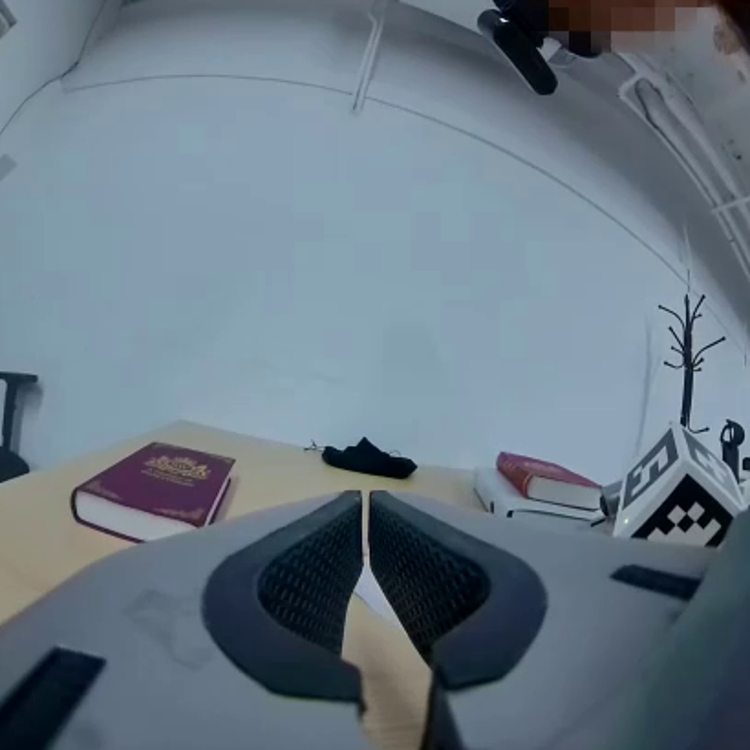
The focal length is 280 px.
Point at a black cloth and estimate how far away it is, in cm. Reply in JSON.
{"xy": [363, 458], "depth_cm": 73.2}
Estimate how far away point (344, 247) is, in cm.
84.9
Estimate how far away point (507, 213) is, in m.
0.970
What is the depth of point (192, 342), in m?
0.756
